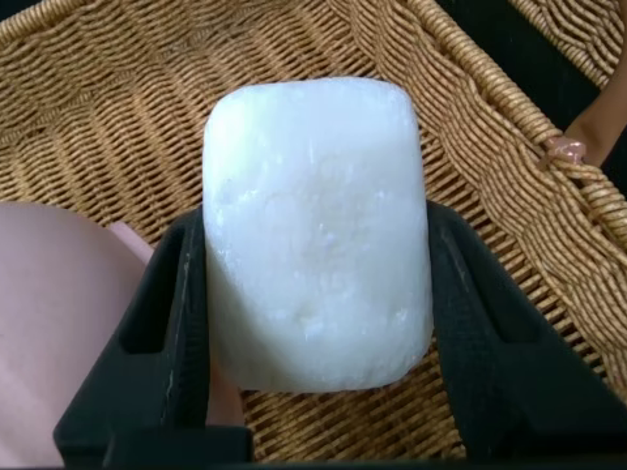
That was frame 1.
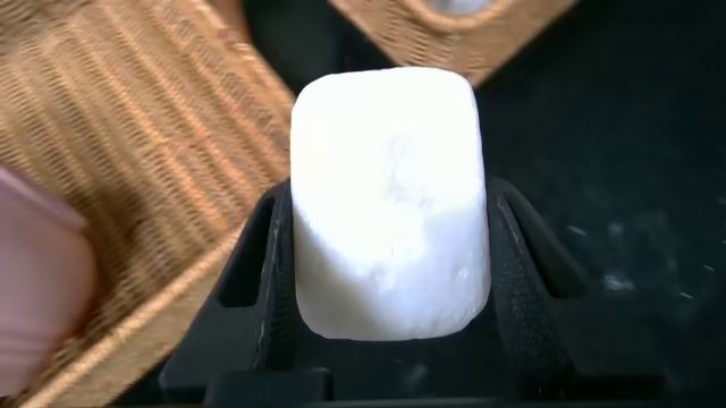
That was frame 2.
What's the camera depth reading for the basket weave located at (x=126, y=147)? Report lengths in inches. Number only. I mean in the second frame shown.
10.6
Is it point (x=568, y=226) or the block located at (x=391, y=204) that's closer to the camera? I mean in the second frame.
block located at (x=391, y=204)
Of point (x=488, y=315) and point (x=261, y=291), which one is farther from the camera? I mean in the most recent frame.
point (x=488, y=315)
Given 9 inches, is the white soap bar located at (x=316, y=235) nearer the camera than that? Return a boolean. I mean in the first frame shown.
true
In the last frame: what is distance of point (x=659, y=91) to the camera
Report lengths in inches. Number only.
9.4
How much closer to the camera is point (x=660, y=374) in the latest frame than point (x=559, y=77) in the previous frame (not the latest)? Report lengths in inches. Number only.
7.2
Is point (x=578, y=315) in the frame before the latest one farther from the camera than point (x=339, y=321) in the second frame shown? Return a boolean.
true
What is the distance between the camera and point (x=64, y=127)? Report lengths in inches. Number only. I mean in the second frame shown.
11.0
